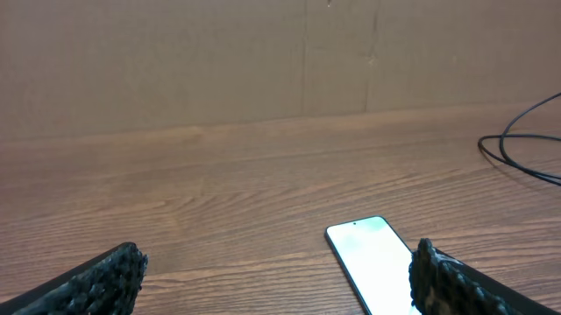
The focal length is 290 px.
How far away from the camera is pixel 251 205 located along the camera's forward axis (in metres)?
0.379

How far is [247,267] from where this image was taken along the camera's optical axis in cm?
29.4

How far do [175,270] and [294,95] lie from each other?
43.0 centimetres

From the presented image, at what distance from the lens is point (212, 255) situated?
1.012 ft

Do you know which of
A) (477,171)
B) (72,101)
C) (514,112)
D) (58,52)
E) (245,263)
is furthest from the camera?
(514,112)

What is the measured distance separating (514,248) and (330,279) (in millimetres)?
208

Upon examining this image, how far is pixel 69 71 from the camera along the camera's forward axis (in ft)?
1.729

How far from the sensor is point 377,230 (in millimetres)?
321

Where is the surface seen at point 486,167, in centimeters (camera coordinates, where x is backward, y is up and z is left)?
(-44.3, -1.5, -32.2)

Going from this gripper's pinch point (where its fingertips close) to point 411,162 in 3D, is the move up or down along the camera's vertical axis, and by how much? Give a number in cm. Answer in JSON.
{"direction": "up", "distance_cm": 2.7}

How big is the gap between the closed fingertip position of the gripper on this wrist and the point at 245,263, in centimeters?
21.9

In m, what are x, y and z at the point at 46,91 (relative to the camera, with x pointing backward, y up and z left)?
(-0.537, 0.127, 0.448)

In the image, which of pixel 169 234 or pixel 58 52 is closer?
pixel 169 234

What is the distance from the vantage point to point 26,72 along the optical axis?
1.698ft

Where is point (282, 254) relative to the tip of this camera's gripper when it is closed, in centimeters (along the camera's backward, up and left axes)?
(-21.2, -7.0, -0.2)

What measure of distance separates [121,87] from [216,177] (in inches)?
11.61

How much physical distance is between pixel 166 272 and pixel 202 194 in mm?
129

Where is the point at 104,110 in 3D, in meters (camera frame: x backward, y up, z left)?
(-0.570, 0.096, 0.356)

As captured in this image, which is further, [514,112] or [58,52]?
[514,112]

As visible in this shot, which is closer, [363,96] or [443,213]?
[443,213]

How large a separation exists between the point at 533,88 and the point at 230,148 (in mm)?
751

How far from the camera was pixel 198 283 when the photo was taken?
27.9 centimetres

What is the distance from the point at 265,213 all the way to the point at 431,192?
233 millimetres

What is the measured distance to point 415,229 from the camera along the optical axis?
1.095 ft

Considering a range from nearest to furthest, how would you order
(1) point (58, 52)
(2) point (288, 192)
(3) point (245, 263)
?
1. (3) point (245, 263)
2. (2) point (288, 192)
3. (1) point (58, 52)

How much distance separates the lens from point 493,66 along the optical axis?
65.0 cm

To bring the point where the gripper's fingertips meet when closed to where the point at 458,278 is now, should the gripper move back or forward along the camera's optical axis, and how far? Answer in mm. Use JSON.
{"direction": "back", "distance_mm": 22}
